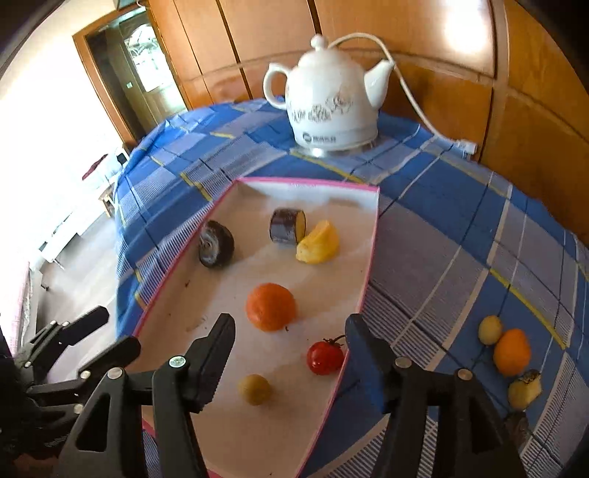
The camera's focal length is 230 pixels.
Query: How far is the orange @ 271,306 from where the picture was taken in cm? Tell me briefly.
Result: Somewhere near 16.4 centimetres.
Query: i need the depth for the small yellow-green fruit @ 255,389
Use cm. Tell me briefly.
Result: Somewhere near 14.2 centimetres.
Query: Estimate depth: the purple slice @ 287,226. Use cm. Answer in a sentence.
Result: It's 21.2 centimetres away.
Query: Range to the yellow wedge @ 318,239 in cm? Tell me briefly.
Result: 19.9 centimetres from the camera.
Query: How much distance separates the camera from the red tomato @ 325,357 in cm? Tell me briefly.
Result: Close to 14.6 centimetres.
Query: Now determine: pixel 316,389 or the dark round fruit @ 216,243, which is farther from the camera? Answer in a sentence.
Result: The dark round fruit @ 216,243 is deeper.
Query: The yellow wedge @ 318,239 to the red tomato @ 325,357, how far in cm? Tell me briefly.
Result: Roughly 10.1 centimetres in a straight line.
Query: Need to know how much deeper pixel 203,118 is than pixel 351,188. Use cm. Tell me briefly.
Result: Around 41.9 centimetres deeper.
